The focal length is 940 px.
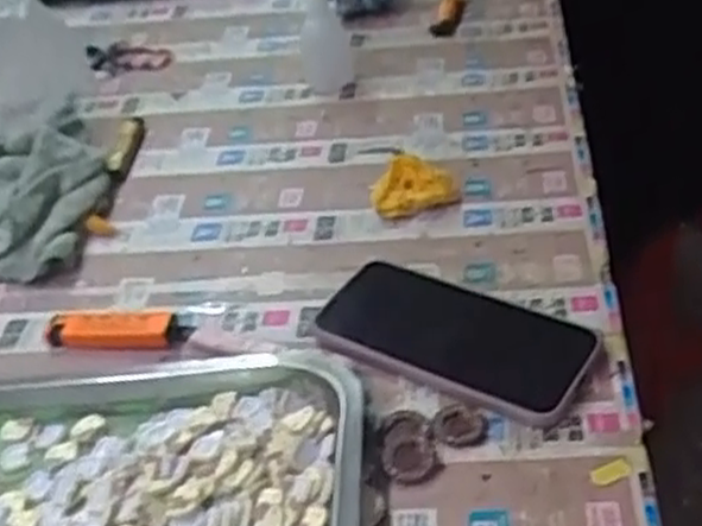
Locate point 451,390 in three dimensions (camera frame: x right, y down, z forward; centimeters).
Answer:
(5.6, 7.0, 51.2)

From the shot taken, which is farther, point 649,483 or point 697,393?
point 697,393

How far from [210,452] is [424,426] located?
0.11 metres

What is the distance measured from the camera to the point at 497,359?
1.702 ft

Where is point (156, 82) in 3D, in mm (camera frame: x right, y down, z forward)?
(-181, -169, 895)

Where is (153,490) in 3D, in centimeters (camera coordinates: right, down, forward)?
(-9.8, 11.4, 47.4)

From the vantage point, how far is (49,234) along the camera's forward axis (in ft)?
2.23

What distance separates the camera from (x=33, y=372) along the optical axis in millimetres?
572

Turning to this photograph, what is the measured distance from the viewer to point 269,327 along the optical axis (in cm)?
58.9

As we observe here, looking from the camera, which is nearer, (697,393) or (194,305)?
(194,305)

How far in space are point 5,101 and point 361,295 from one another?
1.382 feet

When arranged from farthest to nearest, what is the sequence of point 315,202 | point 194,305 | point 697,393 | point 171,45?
point 697,393
point 171,45
point 315,202
point 194,305

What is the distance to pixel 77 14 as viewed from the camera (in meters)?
1.06

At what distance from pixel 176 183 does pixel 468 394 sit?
0.33 m

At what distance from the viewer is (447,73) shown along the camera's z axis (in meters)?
0.82

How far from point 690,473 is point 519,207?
0.82 m

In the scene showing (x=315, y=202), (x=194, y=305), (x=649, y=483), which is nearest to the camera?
(x=649, y=483)

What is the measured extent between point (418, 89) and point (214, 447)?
0.40 m

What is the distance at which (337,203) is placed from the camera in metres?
0.68

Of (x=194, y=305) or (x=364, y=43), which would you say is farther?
(x=364, y=43)

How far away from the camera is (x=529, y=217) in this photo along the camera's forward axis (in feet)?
2.07

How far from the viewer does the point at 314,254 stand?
2.098ft

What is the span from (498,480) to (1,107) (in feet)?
1.88
